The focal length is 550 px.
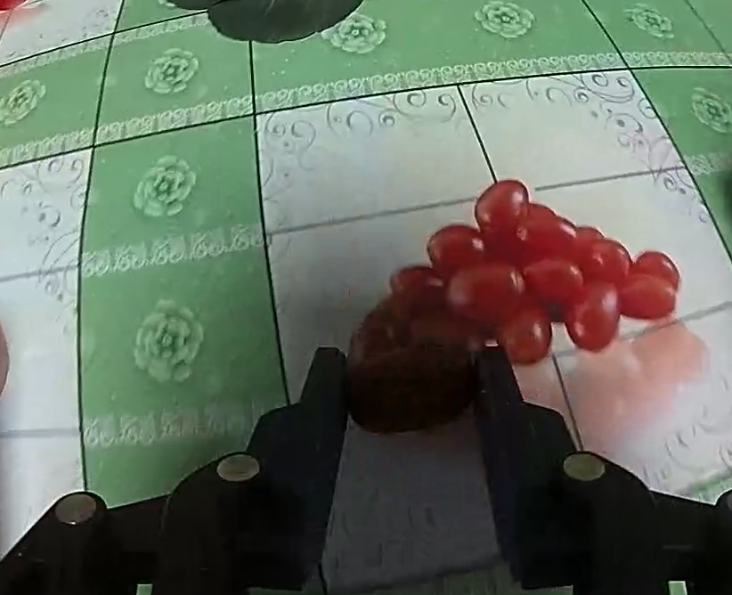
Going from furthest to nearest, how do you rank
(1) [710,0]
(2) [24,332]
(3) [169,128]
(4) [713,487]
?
(1) [710,0] → (3) [169,128] → (2) [24,332] → (4) [713,487]

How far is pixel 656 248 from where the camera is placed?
0.477 feet

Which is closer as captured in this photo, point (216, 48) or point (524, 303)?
point (524, 303)

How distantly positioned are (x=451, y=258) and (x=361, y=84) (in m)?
0.070

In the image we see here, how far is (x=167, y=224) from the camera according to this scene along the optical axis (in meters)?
0.153

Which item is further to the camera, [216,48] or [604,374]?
[216,48]

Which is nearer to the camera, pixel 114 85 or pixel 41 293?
pixel 41 293

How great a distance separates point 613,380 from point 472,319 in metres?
0.041

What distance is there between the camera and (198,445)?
0.425 ft

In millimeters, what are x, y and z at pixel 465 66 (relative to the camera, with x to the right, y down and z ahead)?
(34, -79, 174)

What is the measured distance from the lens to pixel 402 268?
146 mm

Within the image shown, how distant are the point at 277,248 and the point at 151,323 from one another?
41mm

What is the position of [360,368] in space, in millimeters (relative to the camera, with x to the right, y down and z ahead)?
(-1, 15, 115)

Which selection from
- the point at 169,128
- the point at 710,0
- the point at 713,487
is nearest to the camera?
the point at 713,487

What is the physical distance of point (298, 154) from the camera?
161mm

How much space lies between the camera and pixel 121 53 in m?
0.183

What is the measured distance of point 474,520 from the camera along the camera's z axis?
0.121m

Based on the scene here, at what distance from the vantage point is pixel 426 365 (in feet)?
0.370

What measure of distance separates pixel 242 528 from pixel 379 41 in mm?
166

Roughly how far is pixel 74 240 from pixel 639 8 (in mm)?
235

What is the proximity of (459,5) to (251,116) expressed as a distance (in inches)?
3.64

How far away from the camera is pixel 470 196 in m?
0.154

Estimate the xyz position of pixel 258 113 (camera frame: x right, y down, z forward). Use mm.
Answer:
(-36, -59, 169)
